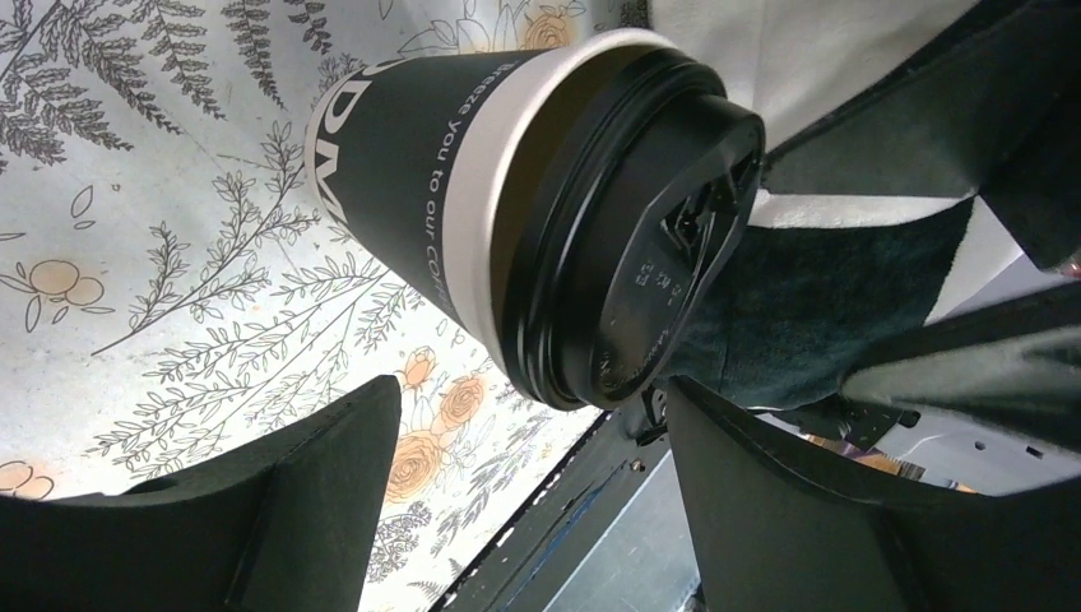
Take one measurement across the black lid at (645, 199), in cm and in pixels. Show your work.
Physical span ~ 8.4 cm
Endpoints: (530, 395), (718, 77)
Apparent span = sqrt((718 - 530)**2 + (395 - 77)**2) = 369 px
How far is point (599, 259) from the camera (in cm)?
10.6
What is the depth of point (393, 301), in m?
0.229
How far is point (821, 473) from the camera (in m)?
0.078
